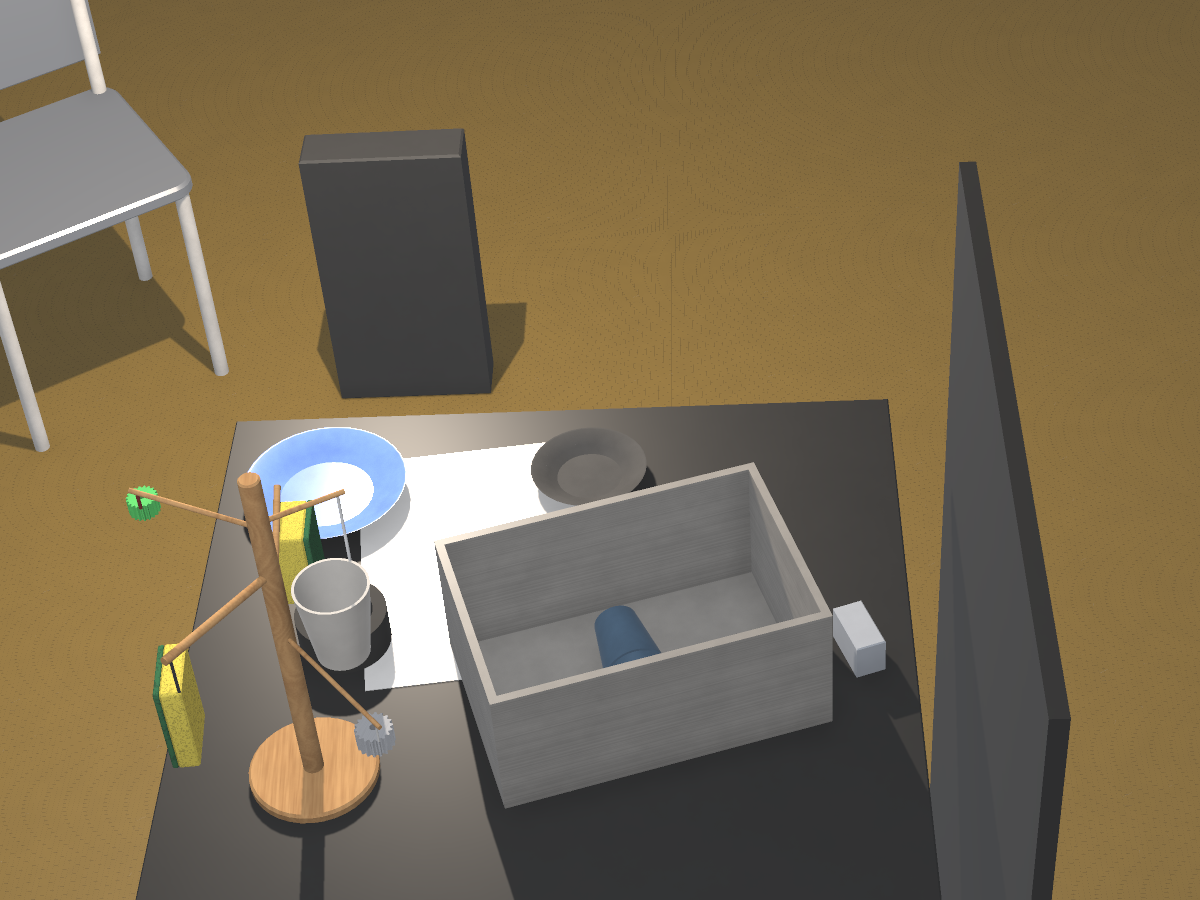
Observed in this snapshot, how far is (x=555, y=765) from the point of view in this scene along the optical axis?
8.197ft

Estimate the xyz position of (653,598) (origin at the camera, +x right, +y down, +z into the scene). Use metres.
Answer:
(0.064, 0.176, 2.739)

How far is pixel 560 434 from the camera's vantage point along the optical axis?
2.942m

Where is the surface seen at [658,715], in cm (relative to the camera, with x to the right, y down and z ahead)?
(6.3, 28.7, 249.3)

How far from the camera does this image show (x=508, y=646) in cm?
269.7

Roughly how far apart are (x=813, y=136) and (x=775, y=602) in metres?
2.522

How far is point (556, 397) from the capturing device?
14.561 ft

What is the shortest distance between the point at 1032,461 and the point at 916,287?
0.552 metres

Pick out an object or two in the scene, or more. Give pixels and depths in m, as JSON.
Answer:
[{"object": "sponge", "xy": [179, 709], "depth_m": 2.311}, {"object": "gear", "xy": [146, 505], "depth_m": 2.353}]

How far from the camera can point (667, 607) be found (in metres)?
2.727

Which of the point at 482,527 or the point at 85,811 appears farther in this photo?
the point at 85,811

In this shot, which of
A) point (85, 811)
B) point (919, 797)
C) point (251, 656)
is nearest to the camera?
point (919, 797)

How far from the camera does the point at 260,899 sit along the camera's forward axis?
2452 mm

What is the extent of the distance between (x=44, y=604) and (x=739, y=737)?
193.0 centimetres

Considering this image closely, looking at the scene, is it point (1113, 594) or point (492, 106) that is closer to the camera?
point (1113, 594)

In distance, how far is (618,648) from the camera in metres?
2.591

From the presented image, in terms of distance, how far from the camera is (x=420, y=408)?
4.441m

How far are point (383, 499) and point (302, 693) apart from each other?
1.502 ft
